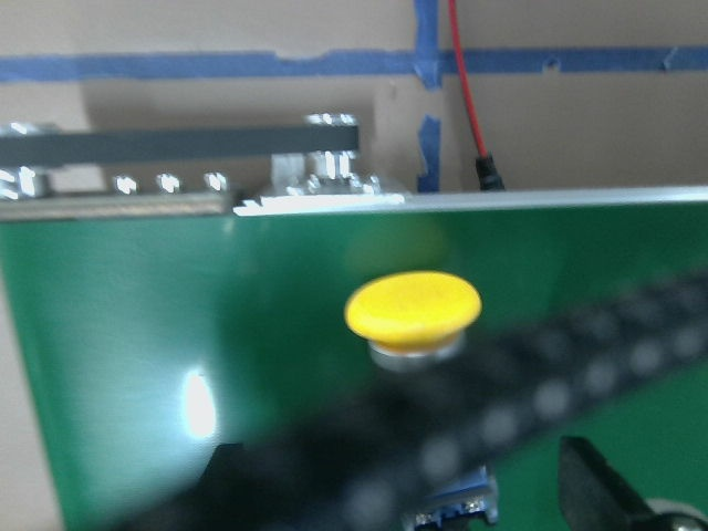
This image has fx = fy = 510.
Prompt: Is point column 417, row 439 located more distant from the camera compared to point column 322, row 243? Yes or no?
Response: No.

Prompt: How far does point column 309, row 159 lie from the point of view of this shot? Tell me briefly.
Response: Around 0.186 metres.

Prompt: Quick one: depth of point column 689, row 23? Answer in a sentence.
Response: Point column 689, row 23 sits about 0.217 metres away.

Prompt: Say which is nearer to the lens: point column 83, row 90 or point column 419, row 270. Tell me briefly.
Response: Point column 419, row 270.

Prompt: Find the real distance, not the image one, between point column 309, row 159 and point column 322, row 243. Tell me briefly.
Response: Straight line: 0.039 metres.

Prompt: Let me know the depth of point column 497, row 414. Answer in a sentence.
Response: It's 0.129 metres away.

